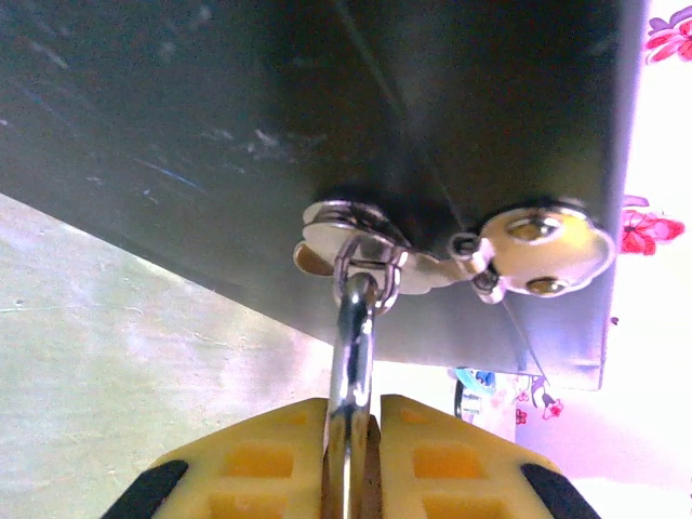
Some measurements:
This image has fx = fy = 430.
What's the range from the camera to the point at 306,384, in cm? 14.1 cm
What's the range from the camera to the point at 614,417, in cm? 54.1 cm
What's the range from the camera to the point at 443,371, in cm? 27.4 cm
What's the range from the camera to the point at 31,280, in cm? 7.2 cm
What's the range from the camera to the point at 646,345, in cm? 53.8 cm
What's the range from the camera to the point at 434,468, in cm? 6.7 cm
